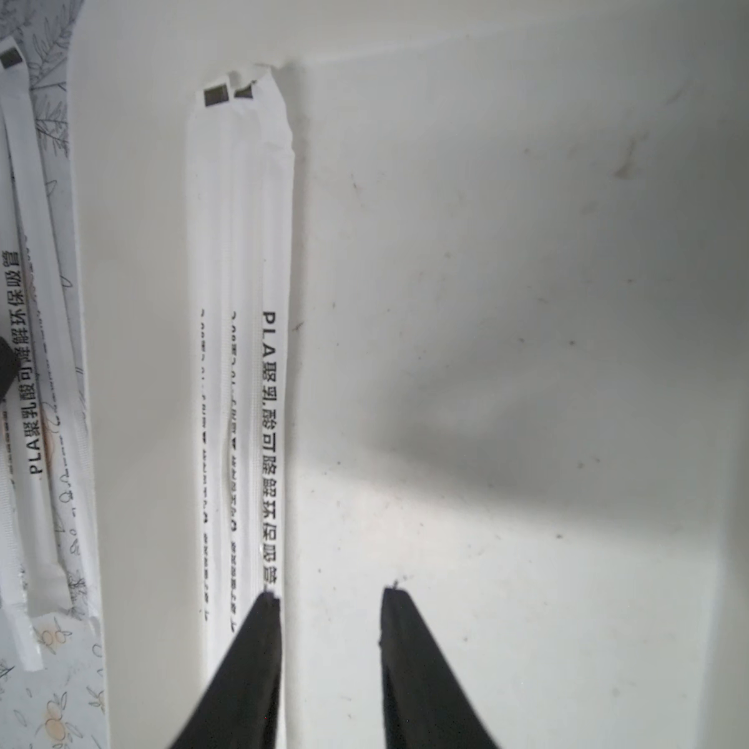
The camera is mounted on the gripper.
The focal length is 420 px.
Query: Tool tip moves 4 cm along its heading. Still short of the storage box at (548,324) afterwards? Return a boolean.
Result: True
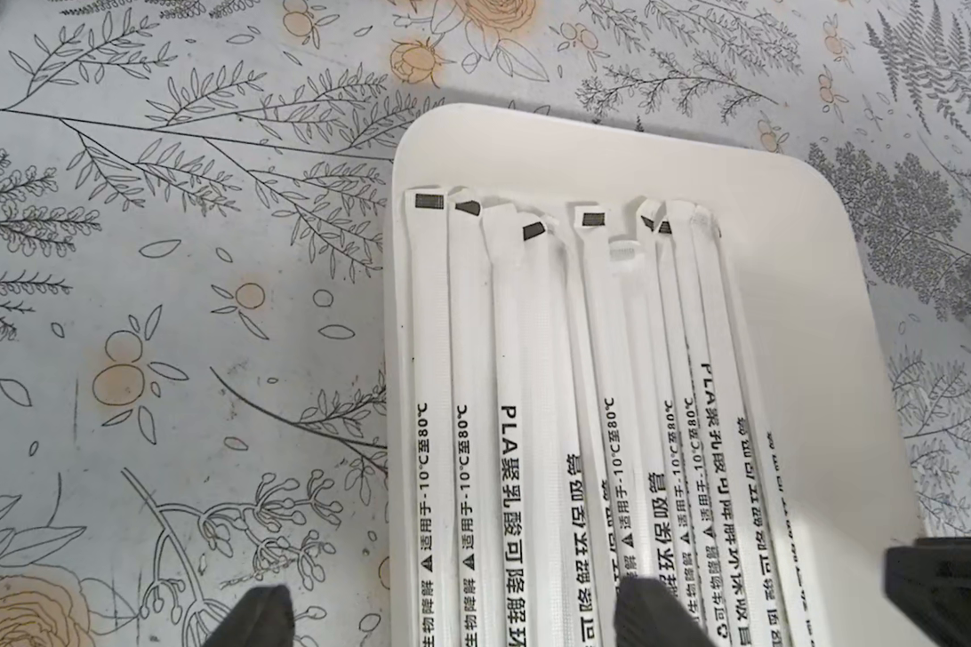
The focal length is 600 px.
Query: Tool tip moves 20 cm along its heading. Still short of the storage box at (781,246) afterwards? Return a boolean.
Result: False
